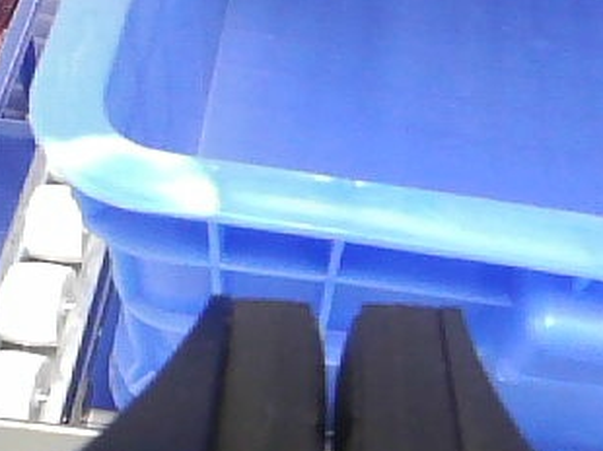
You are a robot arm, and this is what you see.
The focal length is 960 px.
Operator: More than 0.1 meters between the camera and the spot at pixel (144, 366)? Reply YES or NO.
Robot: YES
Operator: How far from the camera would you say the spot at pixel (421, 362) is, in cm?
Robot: Around 10.7 centimeters
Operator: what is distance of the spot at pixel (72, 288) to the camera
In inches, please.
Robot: Around 14.6 inches
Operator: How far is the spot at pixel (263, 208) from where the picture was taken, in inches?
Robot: Around 7.6 inches
